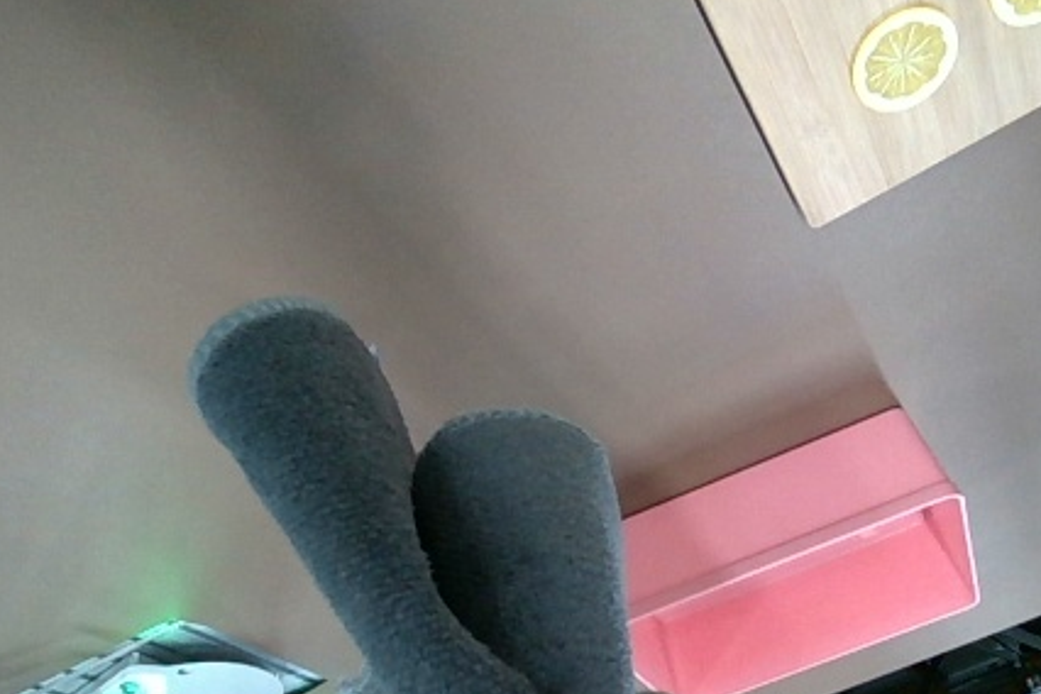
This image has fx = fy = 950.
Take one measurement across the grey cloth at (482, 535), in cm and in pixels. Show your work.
True span ≈ 6.2 cm
Endpoints: (330, 598), (610, 483)
Apparent span = sqrt((610 - 330)^2 + (598 - 483)^2) = 303 px
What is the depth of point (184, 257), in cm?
52.8
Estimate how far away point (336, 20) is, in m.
0.44
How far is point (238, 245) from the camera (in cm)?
53.0
